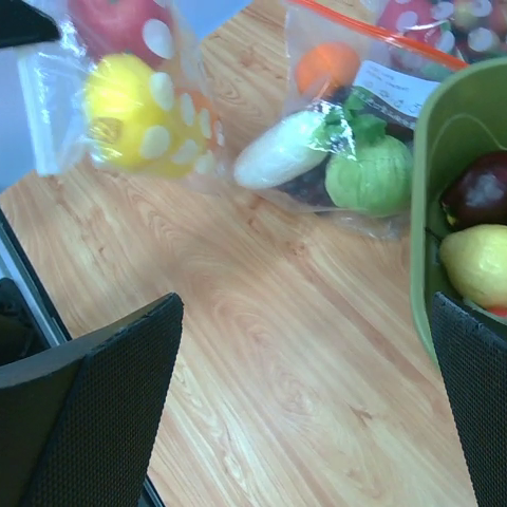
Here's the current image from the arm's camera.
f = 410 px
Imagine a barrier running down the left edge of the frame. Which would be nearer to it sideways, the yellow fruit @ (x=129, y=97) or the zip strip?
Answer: the yellow fruit
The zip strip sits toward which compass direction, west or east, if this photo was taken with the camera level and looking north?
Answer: east
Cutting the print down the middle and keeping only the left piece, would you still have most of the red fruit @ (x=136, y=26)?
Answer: yes
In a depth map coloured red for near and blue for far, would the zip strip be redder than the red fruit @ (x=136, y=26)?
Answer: no
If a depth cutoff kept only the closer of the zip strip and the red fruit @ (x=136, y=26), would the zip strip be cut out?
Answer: yes
